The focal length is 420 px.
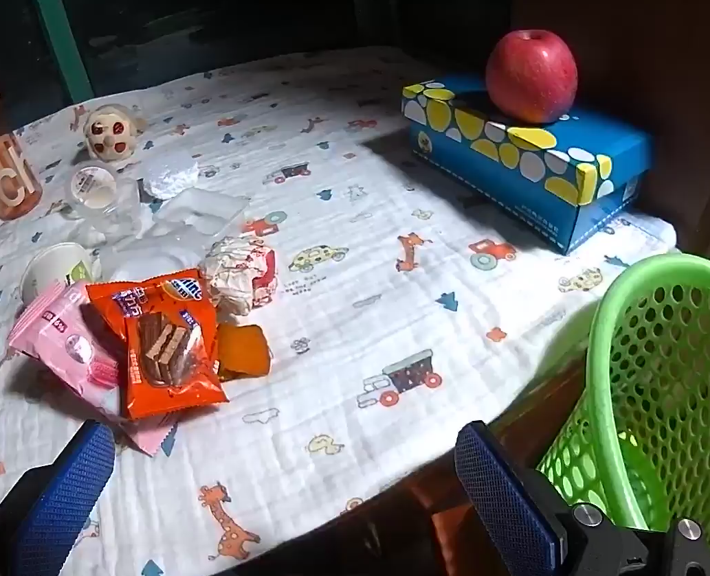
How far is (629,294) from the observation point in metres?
0.24

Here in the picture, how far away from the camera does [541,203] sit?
33.2 centimetres

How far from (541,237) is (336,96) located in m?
0.41

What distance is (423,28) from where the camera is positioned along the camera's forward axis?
2.434 feet

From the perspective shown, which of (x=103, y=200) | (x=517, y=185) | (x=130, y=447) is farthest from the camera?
(x=103, y=200)

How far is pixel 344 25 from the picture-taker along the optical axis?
790 millimetres

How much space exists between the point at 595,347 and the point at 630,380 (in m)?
0.17

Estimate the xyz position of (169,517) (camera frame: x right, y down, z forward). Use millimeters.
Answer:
(-101, 131, 197)

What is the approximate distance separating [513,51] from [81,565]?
478 mm

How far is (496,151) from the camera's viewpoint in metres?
0.34

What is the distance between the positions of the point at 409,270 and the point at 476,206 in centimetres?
11.5

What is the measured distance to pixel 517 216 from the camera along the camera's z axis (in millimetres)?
377

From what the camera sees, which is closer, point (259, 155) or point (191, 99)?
point (259, 155)

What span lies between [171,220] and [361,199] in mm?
195

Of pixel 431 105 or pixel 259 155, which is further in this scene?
pixel 259 155

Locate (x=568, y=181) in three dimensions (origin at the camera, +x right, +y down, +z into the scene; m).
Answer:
(0.167, -0.081, 0.291)

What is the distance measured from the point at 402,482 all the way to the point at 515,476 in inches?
6.15

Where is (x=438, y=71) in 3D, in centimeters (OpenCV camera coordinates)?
(16.7, -40.0, 70.6)

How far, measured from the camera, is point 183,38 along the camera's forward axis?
64.7 centimetres

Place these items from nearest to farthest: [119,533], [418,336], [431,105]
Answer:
[119,533] → [418,336] → [431,105]

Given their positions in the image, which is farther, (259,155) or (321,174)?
(259,155)

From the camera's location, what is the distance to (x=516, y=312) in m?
0.29

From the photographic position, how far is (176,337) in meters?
0.24
